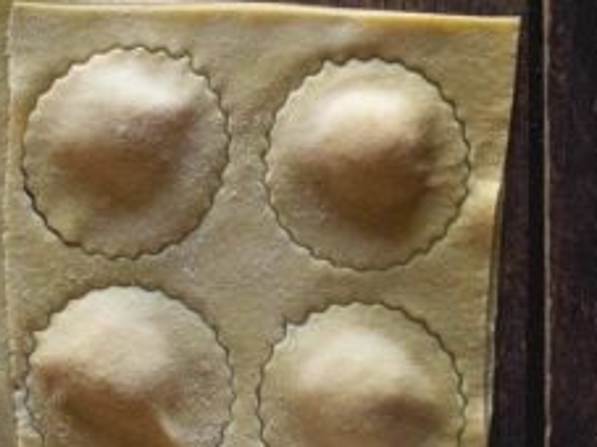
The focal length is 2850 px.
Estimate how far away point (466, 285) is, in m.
0.839
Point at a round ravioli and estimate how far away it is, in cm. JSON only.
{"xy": [130, 390], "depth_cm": 82.5}
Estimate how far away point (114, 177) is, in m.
0.831
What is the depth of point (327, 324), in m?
0.838
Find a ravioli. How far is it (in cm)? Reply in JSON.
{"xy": [366, 164], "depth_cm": 83.0}
